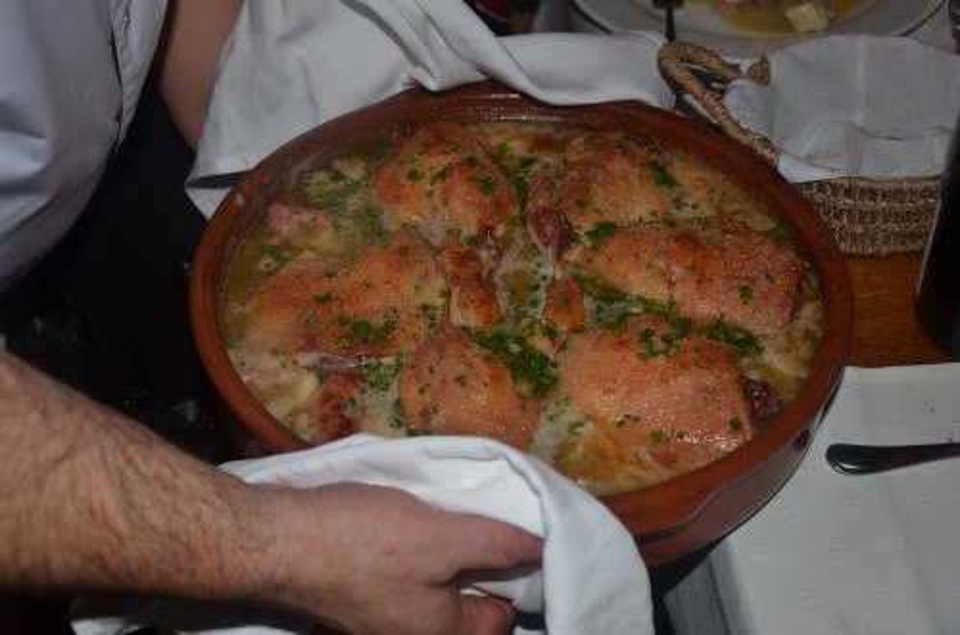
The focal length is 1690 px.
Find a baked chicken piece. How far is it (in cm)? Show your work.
Location: (703, 271)
Endpoints: (571, 252), (797, 290)
Apparent span = sqrt((797 - 571)**2 + (290 - 252)**2) = 229 px
Physical span ~ 14.3 cm
Distance from the camera = focal length * physical span / apparent span = 1690 * 14.3 / 229 = 105.5 cm
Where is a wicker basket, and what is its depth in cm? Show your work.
Location: (830, 196)
Endpoints: (661, 48), (922, 246)
Apparent span = sqrt((922 - 661)**2 + (246 - 48)**2) = 328 px
Physical span ~ 22.0 cm
Distance from the camera = focal length * physical span / apparent span = 1690 * 22.0 / 328 = 113.4 cm
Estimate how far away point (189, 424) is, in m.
1.370
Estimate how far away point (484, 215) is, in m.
1.104
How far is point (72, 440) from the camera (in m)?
0.856
